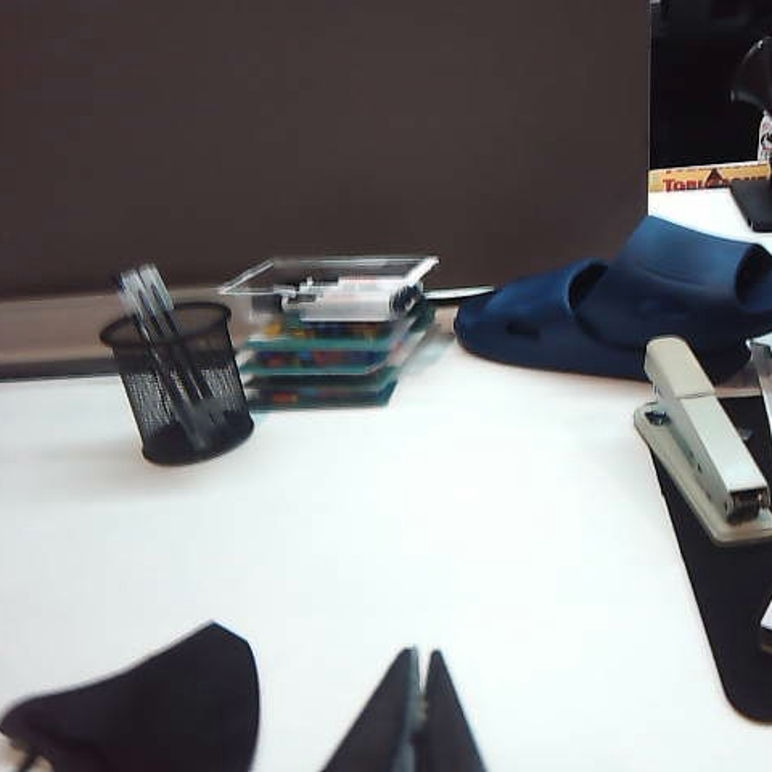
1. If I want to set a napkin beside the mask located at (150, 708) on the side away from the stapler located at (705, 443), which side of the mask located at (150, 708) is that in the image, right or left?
Left
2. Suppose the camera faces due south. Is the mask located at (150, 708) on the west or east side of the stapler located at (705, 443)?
East
